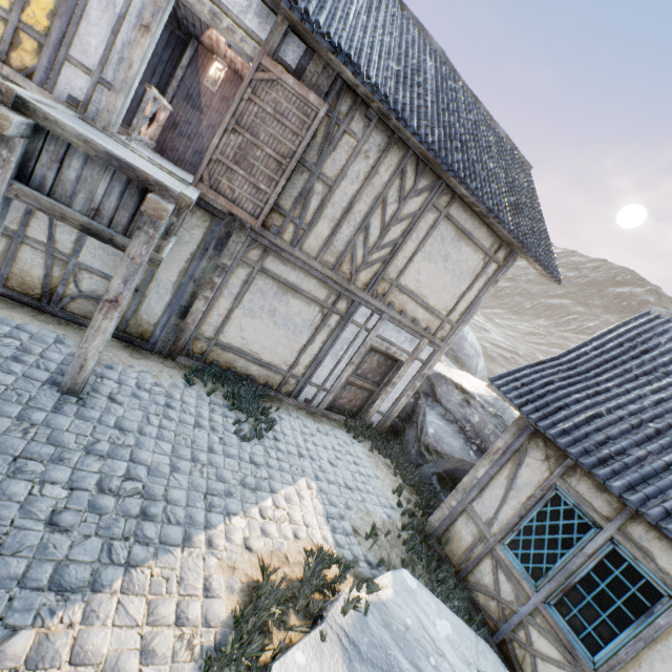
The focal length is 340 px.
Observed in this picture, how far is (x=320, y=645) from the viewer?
334 cm

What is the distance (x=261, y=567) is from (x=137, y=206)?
439 centimetres

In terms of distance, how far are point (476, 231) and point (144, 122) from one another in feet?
24.5

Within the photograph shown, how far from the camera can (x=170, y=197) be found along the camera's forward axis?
12.7ft

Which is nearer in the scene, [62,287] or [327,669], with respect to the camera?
[327,669]

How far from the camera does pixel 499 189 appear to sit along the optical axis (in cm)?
742

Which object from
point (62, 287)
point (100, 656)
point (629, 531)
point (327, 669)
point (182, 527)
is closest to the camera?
point (100, 656)

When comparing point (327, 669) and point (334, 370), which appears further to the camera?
point (334, 370)

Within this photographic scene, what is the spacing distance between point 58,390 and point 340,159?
5601 mm

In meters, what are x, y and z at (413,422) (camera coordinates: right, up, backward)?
(2.23, -2.50, -9.69)

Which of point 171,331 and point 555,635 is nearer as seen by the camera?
point 555,635

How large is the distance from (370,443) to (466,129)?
7.66m

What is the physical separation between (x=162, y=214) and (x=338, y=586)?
4997mm

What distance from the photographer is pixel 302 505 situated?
5.25m

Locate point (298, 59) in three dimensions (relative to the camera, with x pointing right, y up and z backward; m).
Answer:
(-0.58, 4.30, -5.22)

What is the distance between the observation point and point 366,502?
20.7 feet

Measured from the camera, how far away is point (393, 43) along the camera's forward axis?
20.4ft

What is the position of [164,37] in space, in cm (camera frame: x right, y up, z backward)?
(-448, 780, -877)

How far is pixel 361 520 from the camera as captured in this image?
5.77 meters

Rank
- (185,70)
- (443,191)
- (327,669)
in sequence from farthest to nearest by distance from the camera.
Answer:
(185,70)
(443,191)
(327,669)

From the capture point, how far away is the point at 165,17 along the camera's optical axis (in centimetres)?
470

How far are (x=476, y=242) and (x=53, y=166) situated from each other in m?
7.33

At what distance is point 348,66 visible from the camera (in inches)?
196
